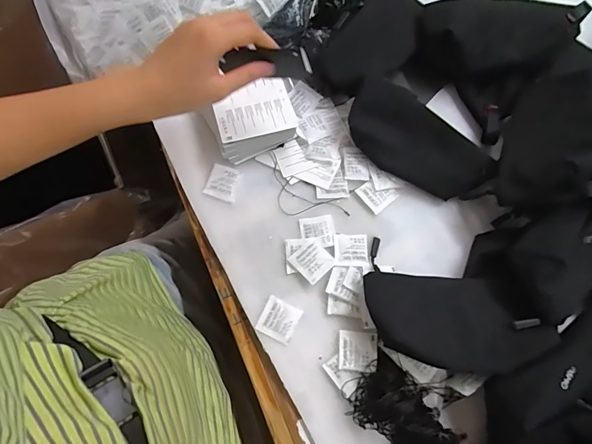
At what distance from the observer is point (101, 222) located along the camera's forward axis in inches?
25.97

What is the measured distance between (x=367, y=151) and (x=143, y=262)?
30.7 cm

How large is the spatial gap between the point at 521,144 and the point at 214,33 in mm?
362

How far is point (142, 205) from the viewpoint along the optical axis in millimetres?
686

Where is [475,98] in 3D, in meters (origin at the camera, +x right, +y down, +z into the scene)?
(0.244, -0.169, 0.528)

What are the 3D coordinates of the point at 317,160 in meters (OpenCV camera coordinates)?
(0.027, -0.077, 0.483)

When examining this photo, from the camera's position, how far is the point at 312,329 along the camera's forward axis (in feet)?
1.37

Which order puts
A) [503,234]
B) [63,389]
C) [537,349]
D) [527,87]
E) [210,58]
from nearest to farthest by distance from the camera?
[63,389], [210,58], [537,349], [503,234], [527,87]

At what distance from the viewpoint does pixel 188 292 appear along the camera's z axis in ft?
1.67

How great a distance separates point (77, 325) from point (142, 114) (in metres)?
0.20

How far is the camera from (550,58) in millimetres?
491

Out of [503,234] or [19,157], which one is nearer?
[19,157]

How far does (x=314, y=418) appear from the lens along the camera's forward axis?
396mm

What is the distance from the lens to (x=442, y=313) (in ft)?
1.31

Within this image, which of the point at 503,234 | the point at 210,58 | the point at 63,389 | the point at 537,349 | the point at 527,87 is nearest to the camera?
the point at 63,389

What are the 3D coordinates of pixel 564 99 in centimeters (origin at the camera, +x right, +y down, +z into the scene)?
(30.8, -14.1, 44.4)

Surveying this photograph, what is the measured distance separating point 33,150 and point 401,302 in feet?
1.25

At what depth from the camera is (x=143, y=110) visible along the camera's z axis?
0.34m

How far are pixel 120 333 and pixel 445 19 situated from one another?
53.0 cm

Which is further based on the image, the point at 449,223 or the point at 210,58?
the point at 449,223

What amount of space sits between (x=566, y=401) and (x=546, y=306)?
0.09 meters

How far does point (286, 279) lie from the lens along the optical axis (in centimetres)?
43.6
